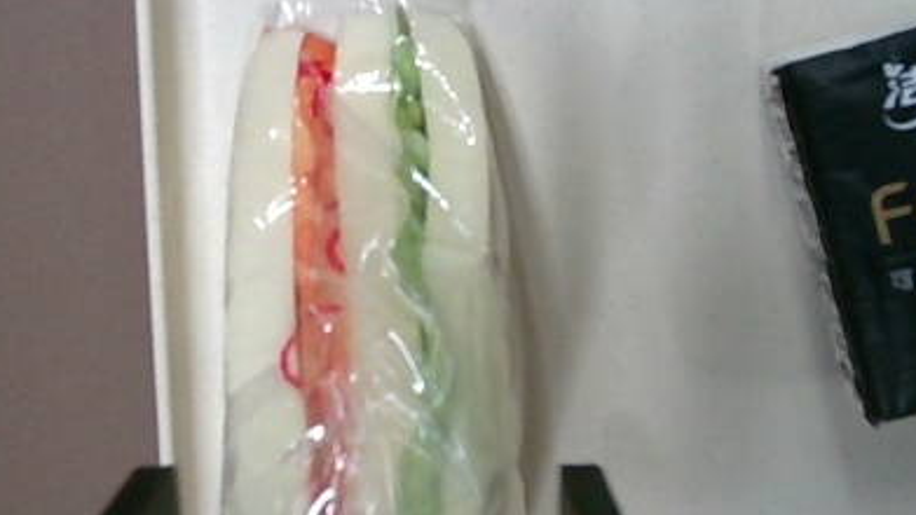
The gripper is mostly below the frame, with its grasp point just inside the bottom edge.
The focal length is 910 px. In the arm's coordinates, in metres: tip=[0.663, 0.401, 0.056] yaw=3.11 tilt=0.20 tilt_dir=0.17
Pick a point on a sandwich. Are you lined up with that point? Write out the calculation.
Sandwich: pixel (371, 396)
Spot straight below the gripper: (375, 493)
Offset right in the picture ≈ -0.001 m
Offset up in the picture ≈ 0.016 m
Picture right, in the arm's axes = (cos(yaw), sin(yaw)) = (cos(3.11), sin(3.11)) = (-1.000, 0.032)
Picture up, in the arm's axes = (-sin(yaw), cos(yaw)) = (-0.032, -1.000)
Move = offset right × picture right + offset up × picture up = -0.001 × (-1.000, 0.032) + 0.016 × (-0.032, -1.000) = (0.000, -0.016) m
Goal = tip + move = (0.663, 0.401) + (0.000, -0.016) = (0.663, 0.385) m
Length of the move = √(0.000² + (-0.016)²) = 0.016 m
Lined up (within 0.02 m)? 0.016 < 0.02, so yes
